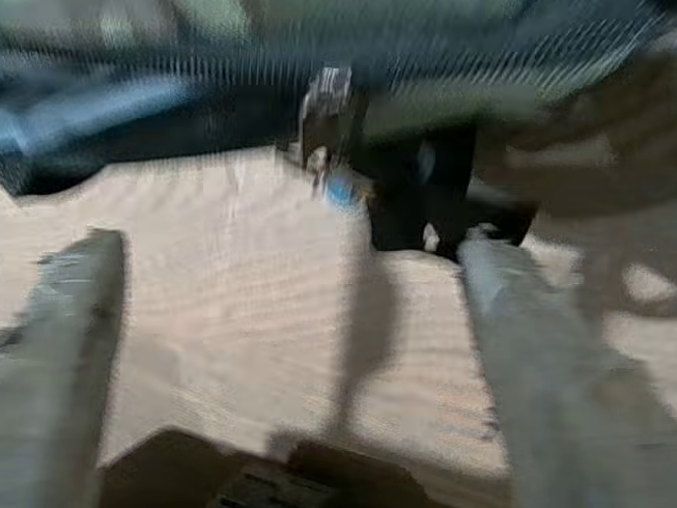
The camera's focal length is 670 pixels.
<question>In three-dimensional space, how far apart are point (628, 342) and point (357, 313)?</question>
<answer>126 millimetres</answer>
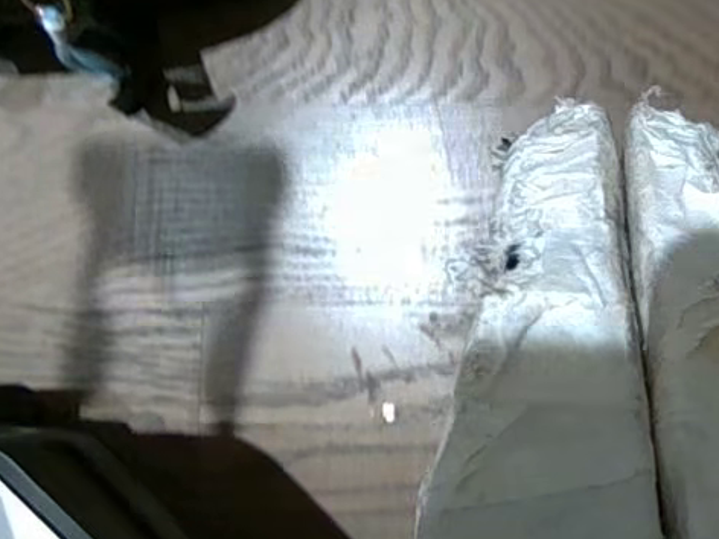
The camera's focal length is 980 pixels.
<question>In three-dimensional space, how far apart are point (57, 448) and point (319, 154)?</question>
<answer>274 millimetres</answer>
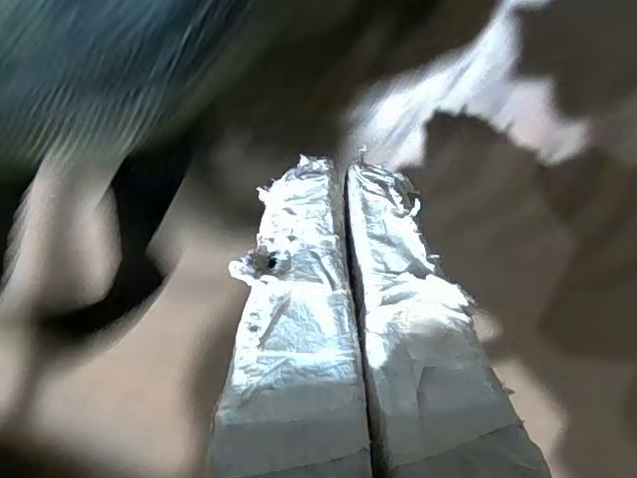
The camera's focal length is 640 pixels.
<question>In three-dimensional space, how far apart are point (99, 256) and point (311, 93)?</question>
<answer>134 millimetres</answer>
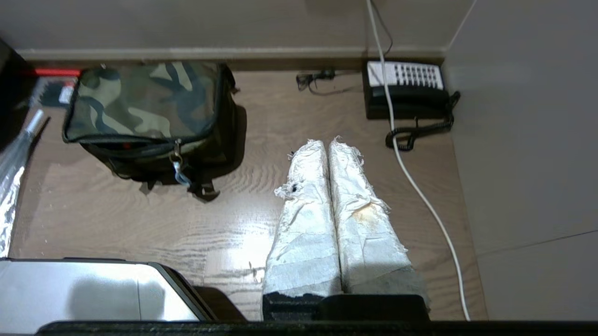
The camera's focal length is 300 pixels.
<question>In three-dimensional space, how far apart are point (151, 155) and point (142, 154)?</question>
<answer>17 millimetres</answer>
